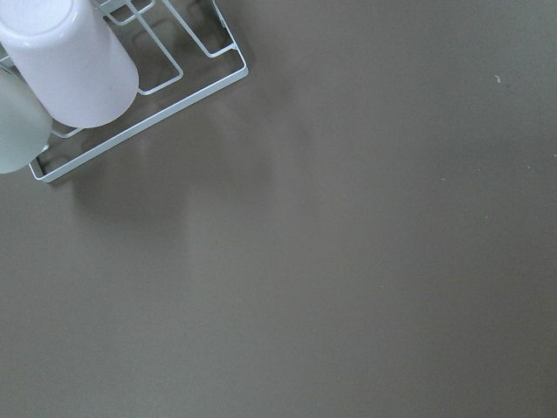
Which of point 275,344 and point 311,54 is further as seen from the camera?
point 311,54

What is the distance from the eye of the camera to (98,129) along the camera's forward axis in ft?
1.302

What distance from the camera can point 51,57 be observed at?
247 millimetres

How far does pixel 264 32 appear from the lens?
0.394m

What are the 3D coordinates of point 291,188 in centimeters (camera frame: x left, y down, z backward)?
(-1.2, -1.9, -37.6)

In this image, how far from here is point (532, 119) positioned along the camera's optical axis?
1.189 ft

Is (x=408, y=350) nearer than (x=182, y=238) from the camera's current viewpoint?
Yes

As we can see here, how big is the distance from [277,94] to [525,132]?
226 millimetres

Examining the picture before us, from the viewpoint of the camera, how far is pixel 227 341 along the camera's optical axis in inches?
14.41

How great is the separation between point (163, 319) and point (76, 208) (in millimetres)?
138

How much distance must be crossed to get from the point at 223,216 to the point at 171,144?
8.7 cm

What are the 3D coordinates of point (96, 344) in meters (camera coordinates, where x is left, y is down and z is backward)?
(0.169, 0.126, -0.377)

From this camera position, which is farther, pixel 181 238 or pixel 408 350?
pixel 181 238

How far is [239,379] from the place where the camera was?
1.186 ft

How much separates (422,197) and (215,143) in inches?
7.80

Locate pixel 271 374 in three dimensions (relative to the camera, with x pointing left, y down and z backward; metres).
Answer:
(0.006, 0.147, -0.359)

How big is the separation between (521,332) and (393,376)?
11.5 centimetres

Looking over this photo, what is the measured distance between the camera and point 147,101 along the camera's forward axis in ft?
1.299

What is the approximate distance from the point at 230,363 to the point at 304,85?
0.266 m

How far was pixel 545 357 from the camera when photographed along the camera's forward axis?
34.0 cm

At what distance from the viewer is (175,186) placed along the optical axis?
0.386m
